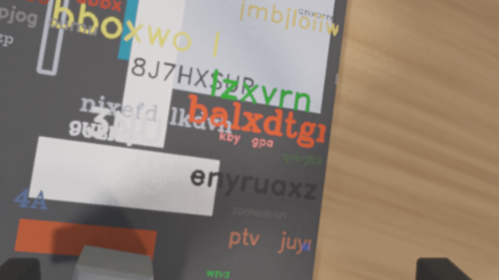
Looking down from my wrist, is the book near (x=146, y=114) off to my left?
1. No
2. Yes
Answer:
2
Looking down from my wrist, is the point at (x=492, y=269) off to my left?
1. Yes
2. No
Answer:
2
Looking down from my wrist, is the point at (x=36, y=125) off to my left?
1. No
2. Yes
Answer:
2
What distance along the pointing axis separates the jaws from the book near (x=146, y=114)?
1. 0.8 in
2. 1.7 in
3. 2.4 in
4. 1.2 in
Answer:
4
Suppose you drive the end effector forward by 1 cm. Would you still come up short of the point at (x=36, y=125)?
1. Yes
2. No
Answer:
1
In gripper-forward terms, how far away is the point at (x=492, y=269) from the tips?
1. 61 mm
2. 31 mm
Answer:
1
